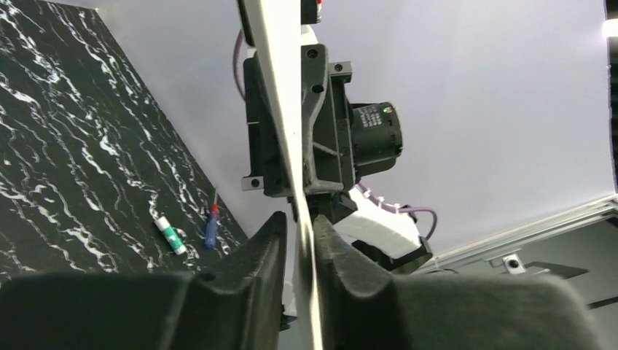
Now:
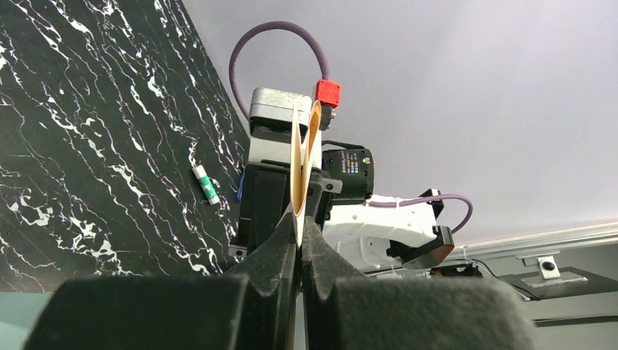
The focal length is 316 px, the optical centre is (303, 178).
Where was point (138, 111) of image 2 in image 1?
[92, 172]
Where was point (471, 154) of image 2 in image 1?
[423, 170]
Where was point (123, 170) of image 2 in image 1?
[79, 232]
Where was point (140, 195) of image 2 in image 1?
[100, 256]
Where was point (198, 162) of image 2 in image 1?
[160, 214]
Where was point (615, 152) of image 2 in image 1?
[544, 150]
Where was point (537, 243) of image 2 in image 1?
[501, 242]
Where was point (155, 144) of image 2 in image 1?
[112, 202]
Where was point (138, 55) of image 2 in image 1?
[88, 117]
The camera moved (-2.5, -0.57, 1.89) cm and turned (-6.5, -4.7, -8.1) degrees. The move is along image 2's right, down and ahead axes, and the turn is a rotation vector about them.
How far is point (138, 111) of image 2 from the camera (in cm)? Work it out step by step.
Same point in image 1: (92, 172)
Lens distortion: small
With the camera's turn undone = (92, 172) rotated by (6.5, 4.7, 8.1) degrees = (130, 110)
Disparity in x = 130 − 138 = -8 px, too small to triangulate
Depth by eye ≈ 53.1 cm
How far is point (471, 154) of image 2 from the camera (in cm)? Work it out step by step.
Same point in image 1: (423, 170)
Lens distortion: small
With the camera's turn undone = (423, 170) rotated by (6.5, 4.7, 8.1) degrees = (457, 153)
Disparity in x = 457 − 471 = -14 px
Pixels from centre = 457 − 303 = 154 px
Depth = (focal length × move right − pixels from centre × move ahead) / disparity = (316 × (-2.5) − 154 × 1.89) / (-14) = (-790 − 291.06) / (-14) = -1081.06 / (-14) = 77.2 cm
